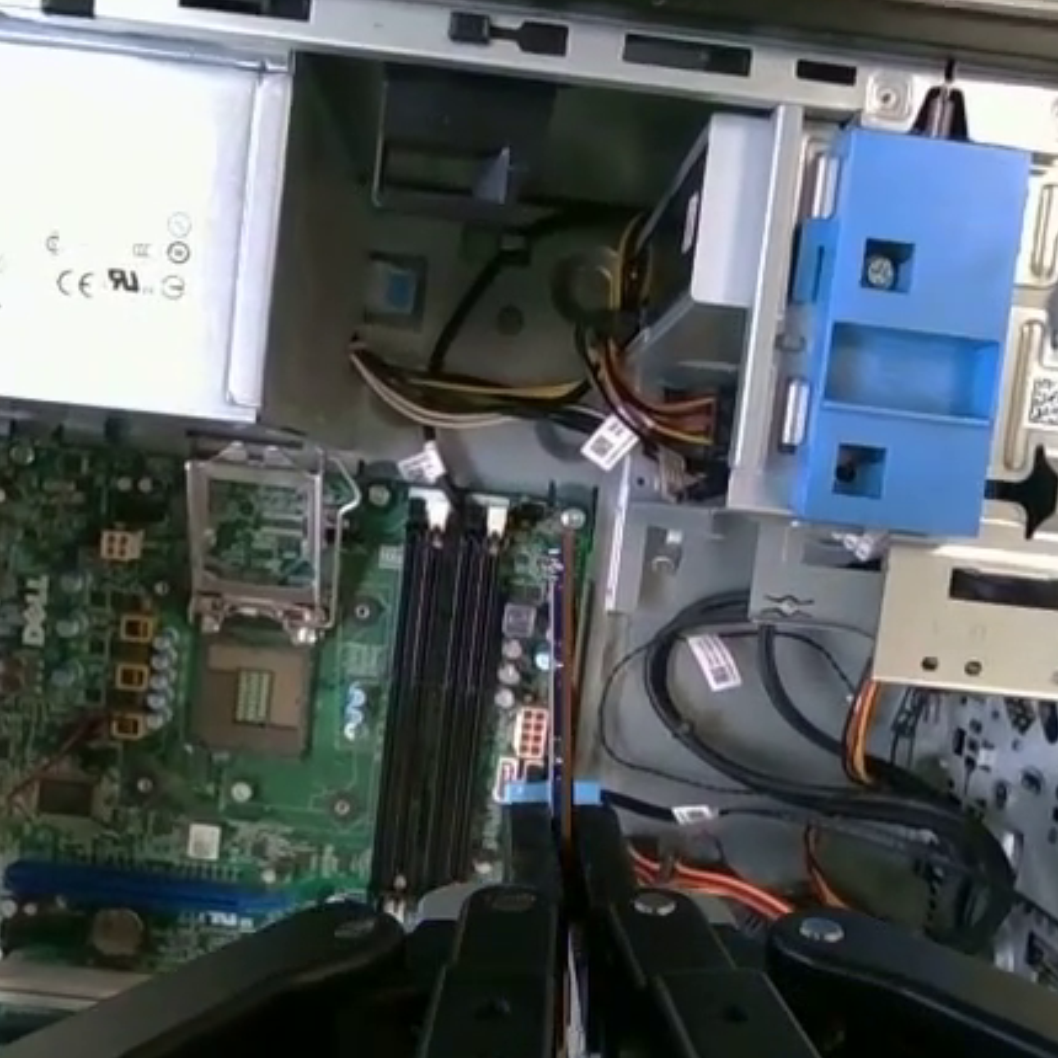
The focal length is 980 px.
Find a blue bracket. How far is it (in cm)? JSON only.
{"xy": [904, 274], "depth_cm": 20.5}
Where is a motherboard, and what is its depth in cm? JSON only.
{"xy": [271, 670], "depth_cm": 36.0}
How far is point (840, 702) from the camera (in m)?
0.38
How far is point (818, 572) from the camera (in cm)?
31.9
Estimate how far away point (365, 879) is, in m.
0.37
